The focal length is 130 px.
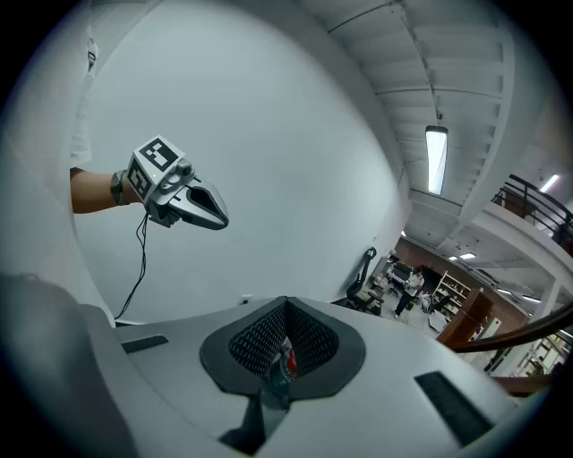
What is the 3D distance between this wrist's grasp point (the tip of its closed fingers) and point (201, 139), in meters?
0.692

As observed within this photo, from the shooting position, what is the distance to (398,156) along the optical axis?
1389 mm

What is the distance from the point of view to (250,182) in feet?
2.205

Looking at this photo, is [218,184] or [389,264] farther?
[389,264]

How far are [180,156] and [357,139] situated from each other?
48.60 inches

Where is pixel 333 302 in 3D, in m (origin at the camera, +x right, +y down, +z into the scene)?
(0.753, 1.175, 1.977)

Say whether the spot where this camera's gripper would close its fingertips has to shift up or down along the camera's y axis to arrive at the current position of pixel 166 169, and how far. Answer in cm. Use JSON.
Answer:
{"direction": "up", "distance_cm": 15.1}

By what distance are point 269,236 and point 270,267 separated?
26.9 cm

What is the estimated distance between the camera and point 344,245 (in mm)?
1407

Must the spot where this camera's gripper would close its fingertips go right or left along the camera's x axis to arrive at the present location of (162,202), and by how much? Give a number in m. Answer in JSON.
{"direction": "left", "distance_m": 0.184}

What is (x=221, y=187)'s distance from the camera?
60.8cm

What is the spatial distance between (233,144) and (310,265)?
1101 mm

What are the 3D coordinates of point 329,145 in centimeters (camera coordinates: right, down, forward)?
(28.6, -58.2, 81.1)

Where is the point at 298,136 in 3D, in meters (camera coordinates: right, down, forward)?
(0.066, -0.545, 0.688)

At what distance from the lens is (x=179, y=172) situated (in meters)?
0.181

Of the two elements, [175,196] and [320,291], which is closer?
[175,196]

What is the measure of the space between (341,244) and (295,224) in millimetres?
703

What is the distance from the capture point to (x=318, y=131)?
2.403 feet

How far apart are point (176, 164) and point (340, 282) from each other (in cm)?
205.4

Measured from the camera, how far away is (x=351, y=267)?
69.88 inches

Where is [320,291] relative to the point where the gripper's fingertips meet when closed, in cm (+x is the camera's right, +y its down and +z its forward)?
(42.8, 70.2, 146.4)

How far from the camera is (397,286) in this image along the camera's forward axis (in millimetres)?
4145

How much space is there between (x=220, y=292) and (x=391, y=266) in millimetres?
5870

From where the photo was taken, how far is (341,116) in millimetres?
759

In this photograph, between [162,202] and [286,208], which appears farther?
[286,208]

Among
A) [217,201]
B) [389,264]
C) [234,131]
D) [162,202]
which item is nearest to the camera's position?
[162,202]

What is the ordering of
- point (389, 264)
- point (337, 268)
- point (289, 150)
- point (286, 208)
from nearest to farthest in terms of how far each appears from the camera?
point (289, 150) < point (286, 208) < point (337, 268) < point (389, 264)
